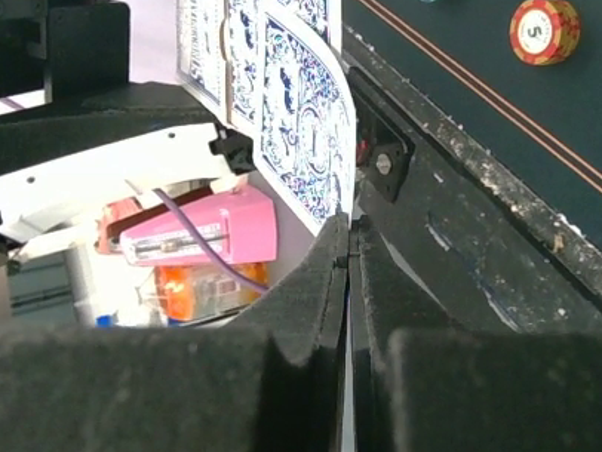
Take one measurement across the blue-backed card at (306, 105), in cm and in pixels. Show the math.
Real span ≈ 5.6 cm
Edge pixels: (302, 218), (309, 24)
Span in the image = √((309 − 302)² + (218 − 24)²) = 194 px
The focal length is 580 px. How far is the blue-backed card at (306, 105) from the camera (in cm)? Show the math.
Depth = focal length × real span ÷ span in the image = 580 × 5.6 ÷ 194 = 16.7 cm
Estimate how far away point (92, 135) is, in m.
0.235
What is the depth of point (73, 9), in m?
0.238
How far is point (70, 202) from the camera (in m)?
0.482
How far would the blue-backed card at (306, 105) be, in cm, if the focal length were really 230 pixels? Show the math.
Depth = focal length × real span ÷ span in the image = 230 × 5.6 ÷ 194 = 6.6 cm
